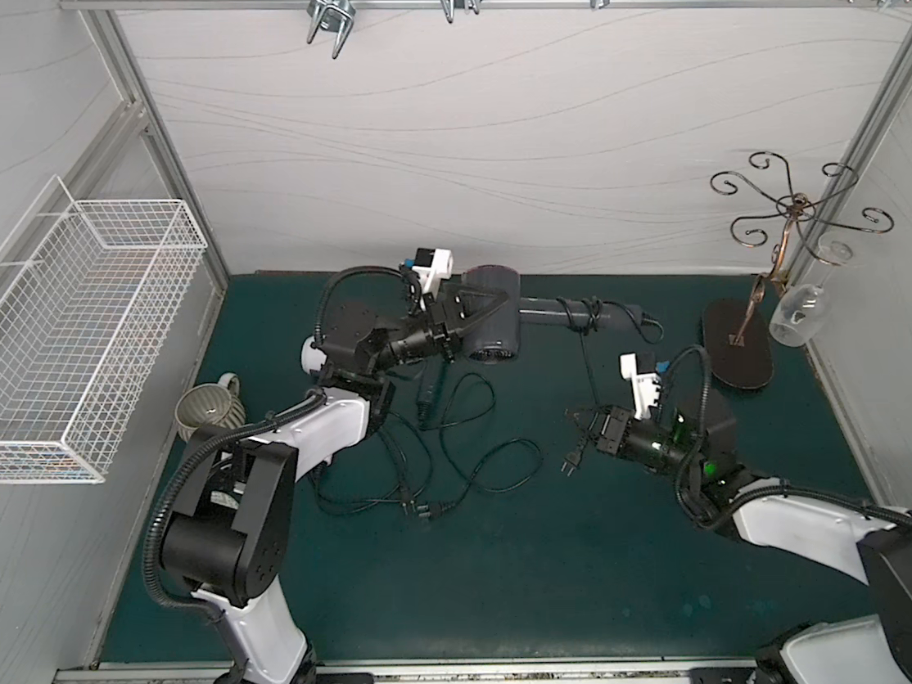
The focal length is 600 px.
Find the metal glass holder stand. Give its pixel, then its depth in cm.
(791, 211), 89.8 cm
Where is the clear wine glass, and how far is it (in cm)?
(799, 311), 87.0 cm
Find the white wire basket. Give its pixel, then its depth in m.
(40, 371), 0.697 m
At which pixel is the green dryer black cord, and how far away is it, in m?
(540, 452), 0.969 m
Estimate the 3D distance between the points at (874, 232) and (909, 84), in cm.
27.6
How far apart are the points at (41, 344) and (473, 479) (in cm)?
60.4
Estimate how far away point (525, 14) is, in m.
0.882
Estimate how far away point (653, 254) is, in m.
1.197
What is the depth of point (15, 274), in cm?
68.4
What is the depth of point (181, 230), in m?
0.770
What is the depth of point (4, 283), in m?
0.676
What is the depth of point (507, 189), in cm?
112.4
